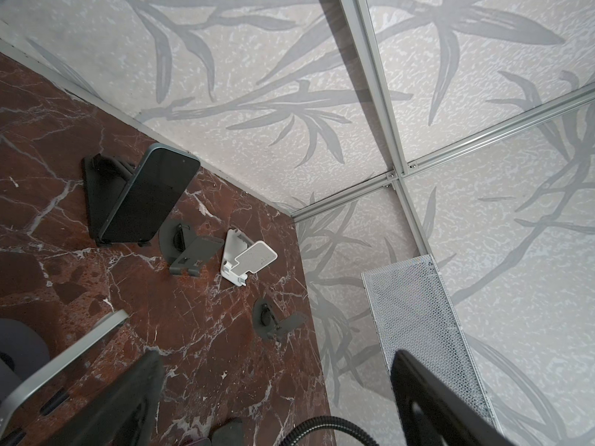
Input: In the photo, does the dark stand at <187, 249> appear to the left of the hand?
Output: Yes.
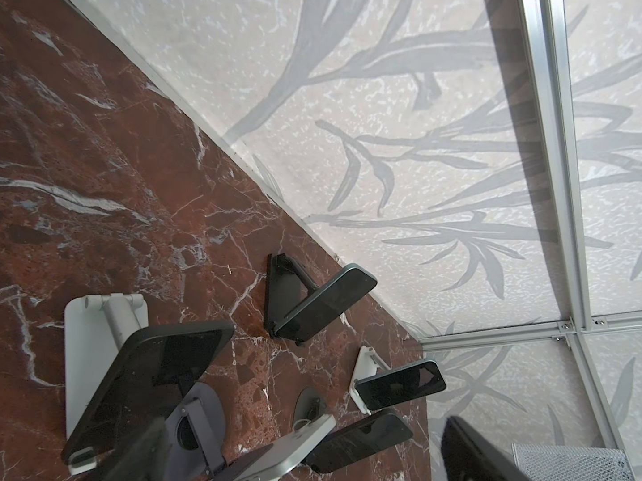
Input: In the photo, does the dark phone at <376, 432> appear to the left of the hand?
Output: No.
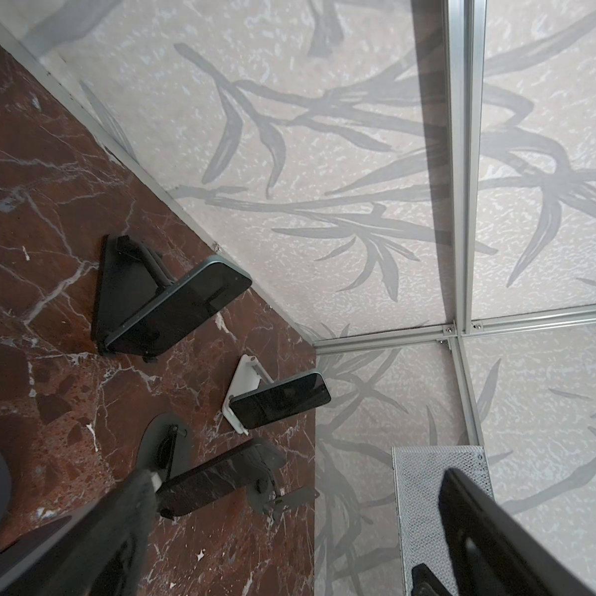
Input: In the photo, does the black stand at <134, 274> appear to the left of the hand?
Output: Yes.
